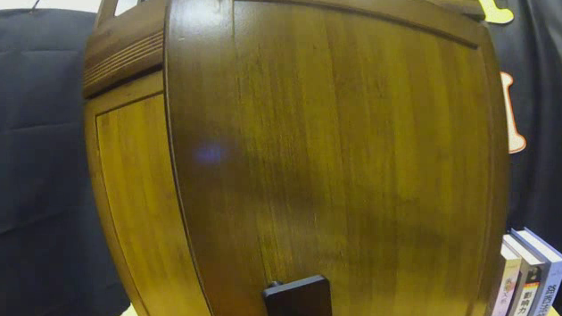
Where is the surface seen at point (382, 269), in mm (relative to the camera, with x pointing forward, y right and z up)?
(143, 58, -71)

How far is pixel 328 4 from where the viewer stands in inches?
5.17

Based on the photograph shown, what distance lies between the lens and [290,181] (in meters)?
0.128

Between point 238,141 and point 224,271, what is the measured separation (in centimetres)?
6.4

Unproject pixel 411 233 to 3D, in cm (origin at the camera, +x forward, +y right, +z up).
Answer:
(14.7, 7.6, -4.8)

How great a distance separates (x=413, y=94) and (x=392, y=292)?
0.135 meters

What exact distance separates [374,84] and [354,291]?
128 mm

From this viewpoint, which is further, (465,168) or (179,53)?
(465,168)

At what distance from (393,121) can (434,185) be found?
50 millimetres

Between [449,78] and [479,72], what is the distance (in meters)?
0.033

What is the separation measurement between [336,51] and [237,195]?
0.303 ft

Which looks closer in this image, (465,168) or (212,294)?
(212,294)

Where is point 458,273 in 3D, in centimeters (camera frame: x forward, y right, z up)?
(16.5, 13.3, -9.3)

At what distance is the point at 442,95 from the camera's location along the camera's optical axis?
0.148 metres

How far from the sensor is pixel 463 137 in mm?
152

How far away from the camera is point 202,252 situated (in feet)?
0.365

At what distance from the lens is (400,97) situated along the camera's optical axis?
143 mm

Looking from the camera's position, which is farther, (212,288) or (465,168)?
(465,168)

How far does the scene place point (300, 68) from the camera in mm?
128

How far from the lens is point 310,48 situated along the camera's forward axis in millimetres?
129

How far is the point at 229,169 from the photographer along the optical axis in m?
0.117
